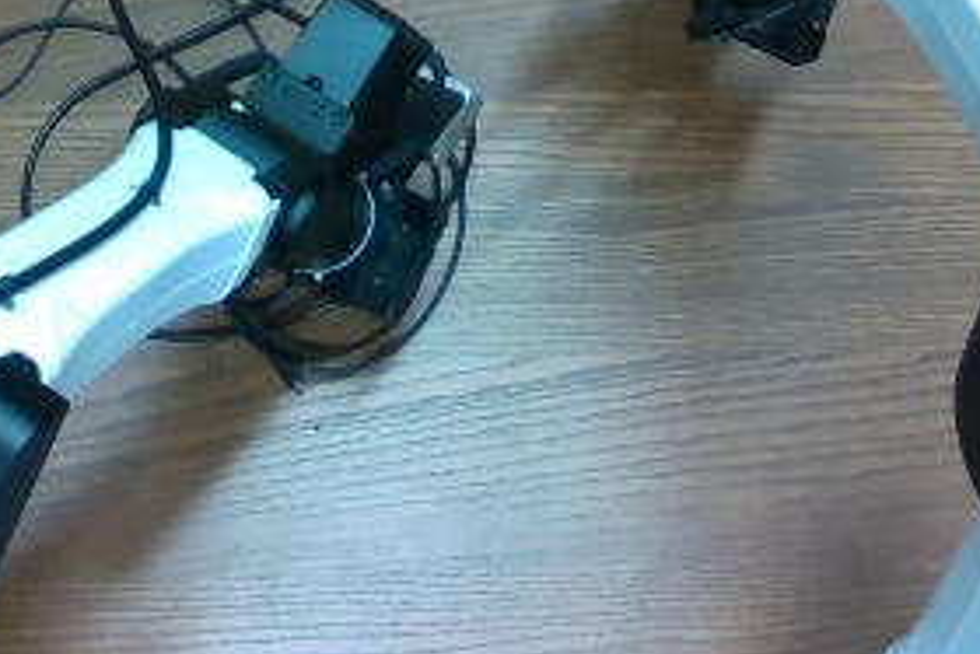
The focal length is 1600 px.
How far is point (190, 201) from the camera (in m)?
0.591
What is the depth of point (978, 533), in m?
0.589
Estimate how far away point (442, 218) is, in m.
0.798
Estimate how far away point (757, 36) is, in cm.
81.7
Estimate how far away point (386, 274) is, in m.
0.801
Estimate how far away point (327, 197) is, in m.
0.658
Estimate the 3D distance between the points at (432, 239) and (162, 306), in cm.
24.3
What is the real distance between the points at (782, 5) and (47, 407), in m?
0.486
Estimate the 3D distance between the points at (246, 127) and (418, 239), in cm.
17.9
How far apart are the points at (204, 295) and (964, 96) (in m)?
0.286
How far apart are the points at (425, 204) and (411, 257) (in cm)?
2.7
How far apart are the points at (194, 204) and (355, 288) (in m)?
0.230
